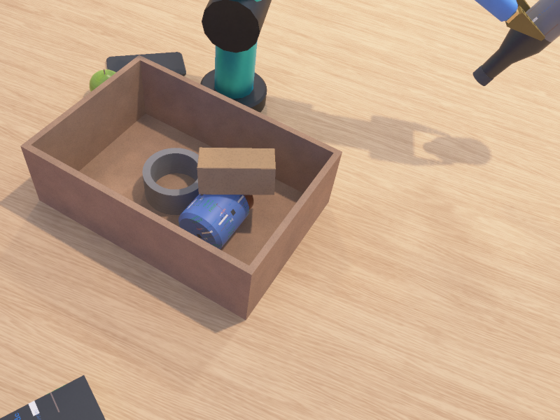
Question: In this picture, how far from the camera is the surface at 203,169 in centimetres? Tell me briefly.
Answer: Estimated at 79.7cm.

Question: How far back from the lens is the box at 236,171 in centimetres? Tell me briefly.
Answer: Roughly 80.1cm.

Question: How far would I have to move to get from the jar at 215,216 to the surface at 283,171 in a straight line in centimetres? Answer in a sentence.
Answer: My estimate is 17.8cm.

Question: From the camera, how far is the surface at 223,234 in centimetres? Answer in a sentence.
Answer: It's 82.1cm away.

Question: Give me the depth of the surface at 512,297. (in centimetres) Tell me briefly.
Answer: Roughly 87.4cm.

Question: Depth of the jar at 215,216 from the viewer in centimetres? Tell me briefly.
Answer: 81.4cm.

Question: Can you tell how far the bottle at 523,42 is from the camera in centimetres? Tell me briefly.
Answer: Around 85.7cm.

